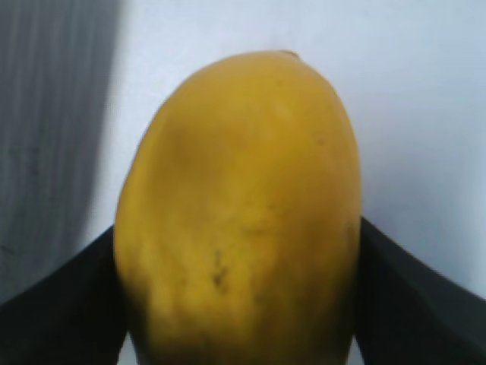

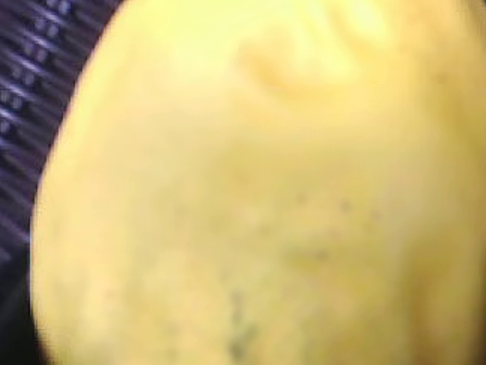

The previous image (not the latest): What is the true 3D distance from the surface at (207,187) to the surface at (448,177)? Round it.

Roughly 3 inches in a straight line.

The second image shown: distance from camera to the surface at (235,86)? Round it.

Approximately 3 inches.

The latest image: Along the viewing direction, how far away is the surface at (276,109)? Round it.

It's roughly 3 inches from the lens.

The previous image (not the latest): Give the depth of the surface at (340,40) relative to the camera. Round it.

Maybe 4 inches.

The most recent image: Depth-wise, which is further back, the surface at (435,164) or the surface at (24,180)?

It would be the surface at (24,180).

